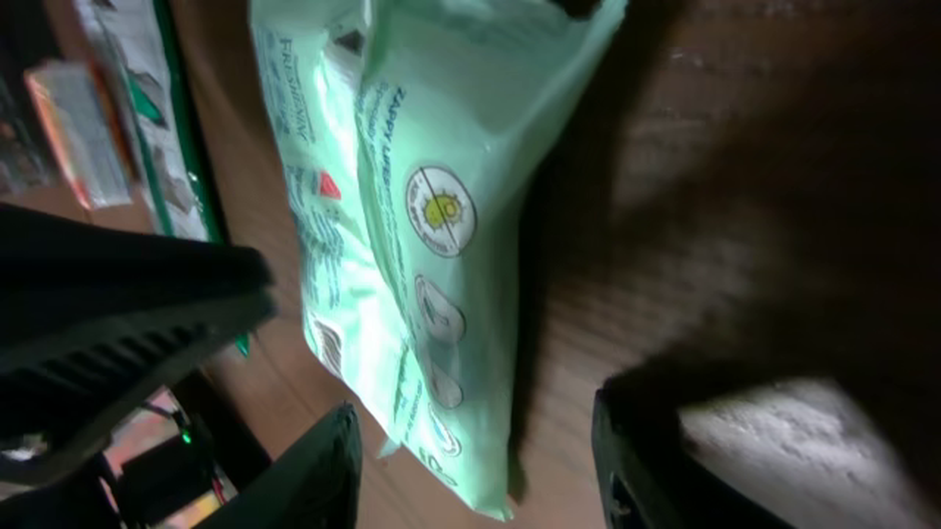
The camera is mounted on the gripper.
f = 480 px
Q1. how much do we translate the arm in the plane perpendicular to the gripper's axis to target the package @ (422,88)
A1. Left by 0.6 centimeters, up by 6.6 centimeters

